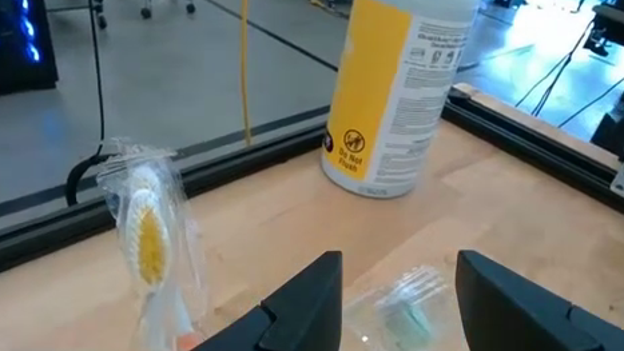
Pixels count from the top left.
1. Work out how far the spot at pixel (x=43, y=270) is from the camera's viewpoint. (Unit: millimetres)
The spot at pixel (x=43, y=270) sits about 313 mm away.
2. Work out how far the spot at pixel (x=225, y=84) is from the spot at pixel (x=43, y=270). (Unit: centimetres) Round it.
233 cm
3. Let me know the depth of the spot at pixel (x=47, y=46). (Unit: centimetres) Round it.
It's 212 cm away.
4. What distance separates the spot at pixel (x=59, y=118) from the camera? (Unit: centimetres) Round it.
200 cm or so.
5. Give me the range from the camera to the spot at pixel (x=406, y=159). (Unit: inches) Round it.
The spot at pixel (x=406, y=159) sits about 16 in away.
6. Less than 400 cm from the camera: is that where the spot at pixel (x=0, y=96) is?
yes
